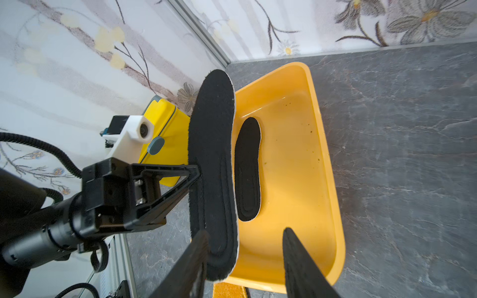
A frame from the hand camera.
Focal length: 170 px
fingertips—the long black fuzzy insole at (211, 154) distance? A rough figure will do. Roughly 12 cm.
my fingertips and the shallow orange-yellow plastic storage box at (315, 109): how far apart? A rough figure will do. I'd put it at 22 cm.
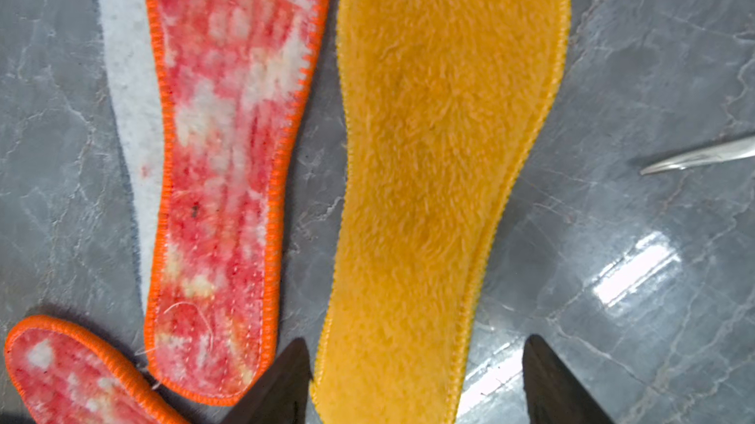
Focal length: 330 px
fingertips—the fluffy orange-yellow insole at (442, 116) distance? A rough figure will do. Roughly 7 cm.
